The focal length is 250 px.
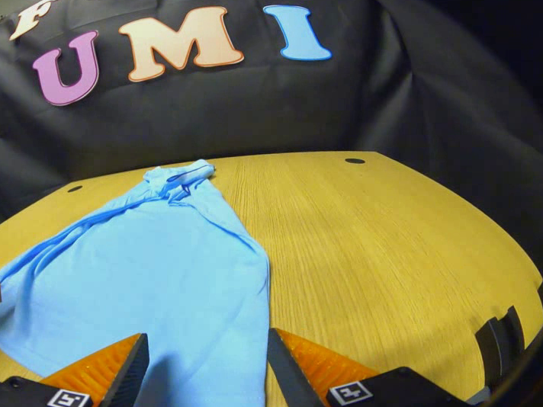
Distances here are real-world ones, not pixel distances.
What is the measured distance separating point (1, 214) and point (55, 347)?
3.597ft

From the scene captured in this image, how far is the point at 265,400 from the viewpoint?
0.10 metres

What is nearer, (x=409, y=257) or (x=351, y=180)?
(x=409, y=257)

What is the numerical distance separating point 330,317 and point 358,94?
825 mm

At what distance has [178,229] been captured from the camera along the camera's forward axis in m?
0.30

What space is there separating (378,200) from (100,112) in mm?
830

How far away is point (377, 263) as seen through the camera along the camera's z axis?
222mm

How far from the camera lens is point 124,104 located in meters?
0.63

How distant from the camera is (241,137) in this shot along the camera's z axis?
0.76 m

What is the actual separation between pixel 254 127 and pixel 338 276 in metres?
0.65

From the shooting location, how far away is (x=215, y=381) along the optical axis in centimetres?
10.9

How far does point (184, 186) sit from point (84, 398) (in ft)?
1.39

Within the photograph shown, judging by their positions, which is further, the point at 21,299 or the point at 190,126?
the point at 190,126

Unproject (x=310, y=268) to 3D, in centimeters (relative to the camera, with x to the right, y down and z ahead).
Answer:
(3.8, 6.7, 22.1)

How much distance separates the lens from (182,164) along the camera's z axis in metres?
0.72

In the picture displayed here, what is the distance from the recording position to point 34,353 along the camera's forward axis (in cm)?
8.7

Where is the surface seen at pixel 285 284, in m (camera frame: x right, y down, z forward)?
(0.015, 0.078, 0.201)

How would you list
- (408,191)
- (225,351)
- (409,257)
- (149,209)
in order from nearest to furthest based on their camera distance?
(225,351), (409,257), (149,209), (408,191)

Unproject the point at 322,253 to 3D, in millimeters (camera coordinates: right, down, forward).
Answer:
(55, 56, 244)

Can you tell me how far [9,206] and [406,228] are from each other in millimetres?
1299

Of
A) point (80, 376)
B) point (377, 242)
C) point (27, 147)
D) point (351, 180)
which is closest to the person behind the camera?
point (80, 376)

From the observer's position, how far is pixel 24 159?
56.2 centimetres
